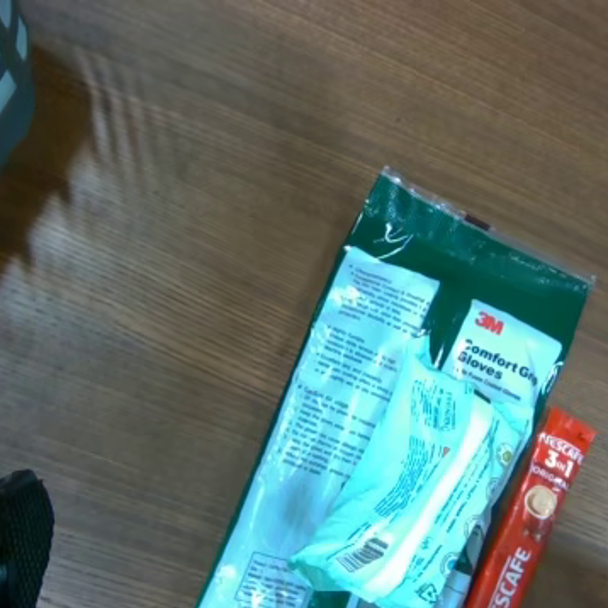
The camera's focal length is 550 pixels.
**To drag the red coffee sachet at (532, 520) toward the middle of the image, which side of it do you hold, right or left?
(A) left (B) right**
A

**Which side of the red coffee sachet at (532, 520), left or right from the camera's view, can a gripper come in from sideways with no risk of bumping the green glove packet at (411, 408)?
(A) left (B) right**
B

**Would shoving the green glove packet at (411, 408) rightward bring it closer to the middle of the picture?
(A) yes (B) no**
B

